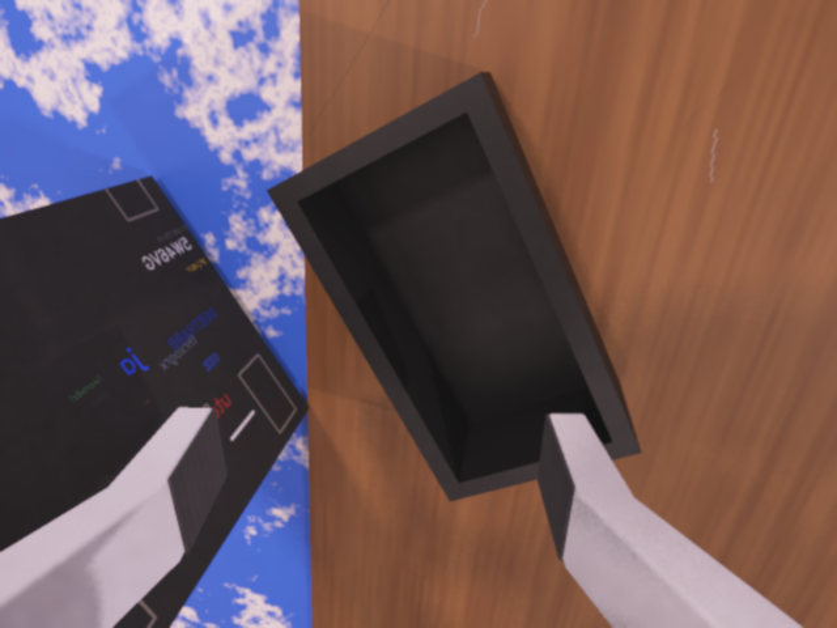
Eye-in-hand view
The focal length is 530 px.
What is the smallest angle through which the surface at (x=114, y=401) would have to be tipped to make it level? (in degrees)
Around 90 deg
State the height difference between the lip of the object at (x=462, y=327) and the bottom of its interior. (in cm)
Around 2.7 centimeters
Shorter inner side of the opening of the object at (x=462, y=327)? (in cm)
Around 4.1 centimeters
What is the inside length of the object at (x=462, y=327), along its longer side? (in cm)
Around 8.3 centimeters
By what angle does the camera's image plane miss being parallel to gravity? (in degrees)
Around 63 deg
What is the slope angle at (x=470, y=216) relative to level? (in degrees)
Around 0 deg
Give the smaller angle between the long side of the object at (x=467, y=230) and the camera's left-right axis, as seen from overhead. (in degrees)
Around 63 deg
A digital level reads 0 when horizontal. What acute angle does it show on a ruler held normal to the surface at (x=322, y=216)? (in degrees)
Around 0 deg
